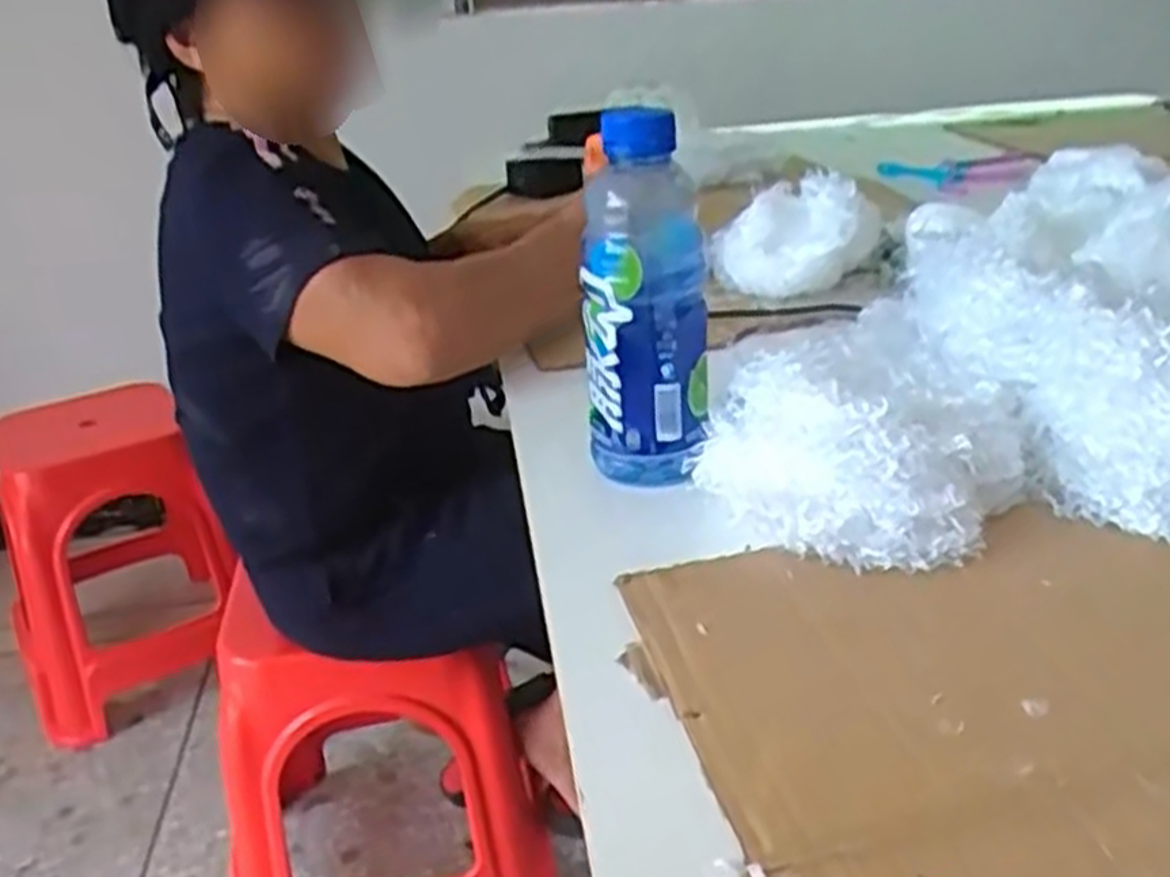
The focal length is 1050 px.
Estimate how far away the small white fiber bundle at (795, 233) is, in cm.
95.3
